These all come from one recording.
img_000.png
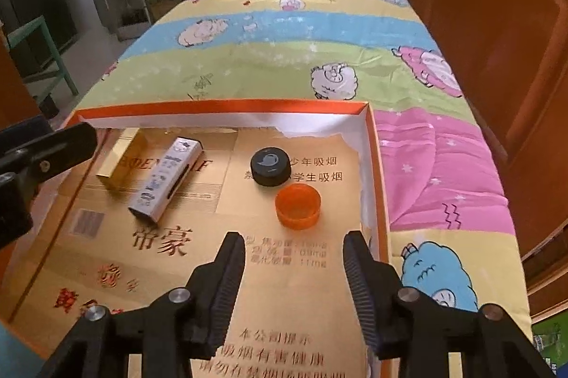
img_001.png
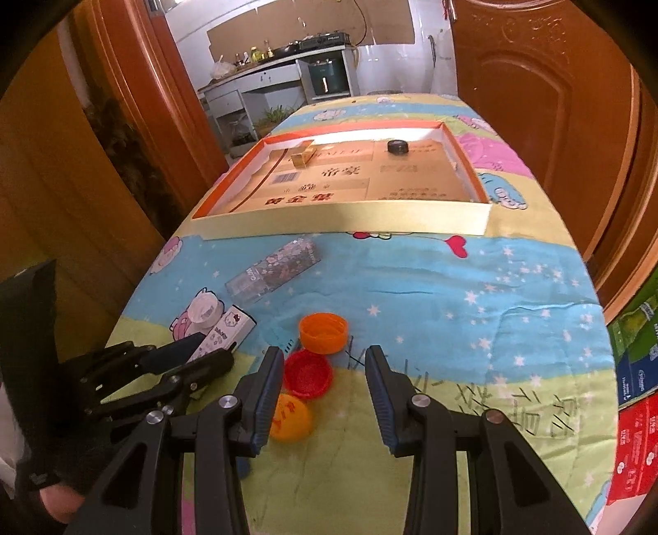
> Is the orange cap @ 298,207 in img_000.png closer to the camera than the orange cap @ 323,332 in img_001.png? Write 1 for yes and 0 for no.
0
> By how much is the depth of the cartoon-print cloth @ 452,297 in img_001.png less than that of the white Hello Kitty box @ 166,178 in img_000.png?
4.4cm
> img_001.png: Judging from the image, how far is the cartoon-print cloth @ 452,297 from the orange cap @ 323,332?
9.3cm
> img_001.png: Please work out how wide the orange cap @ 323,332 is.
3.0cm
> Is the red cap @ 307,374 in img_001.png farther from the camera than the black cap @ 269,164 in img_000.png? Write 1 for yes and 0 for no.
0
